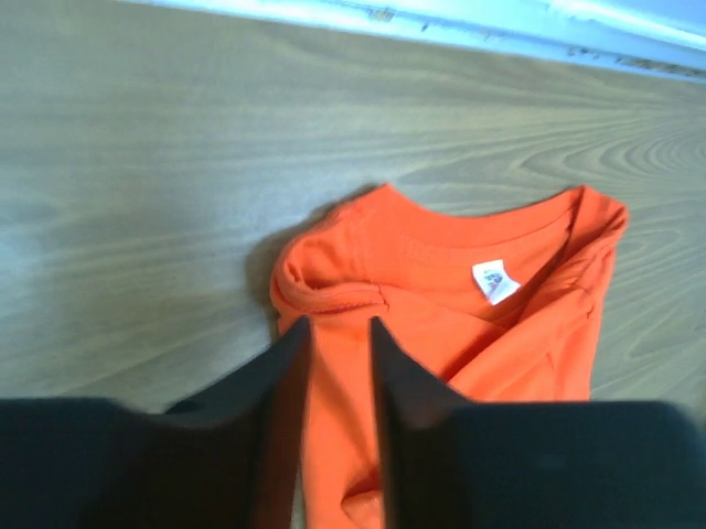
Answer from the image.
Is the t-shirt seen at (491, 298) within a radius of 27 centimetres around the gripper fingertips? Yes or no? yes
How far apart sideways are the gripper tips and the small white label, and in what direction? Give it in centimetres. right by 8.9 centimetres
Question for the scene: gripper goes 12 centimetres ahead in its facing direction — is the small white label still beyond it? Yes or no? no
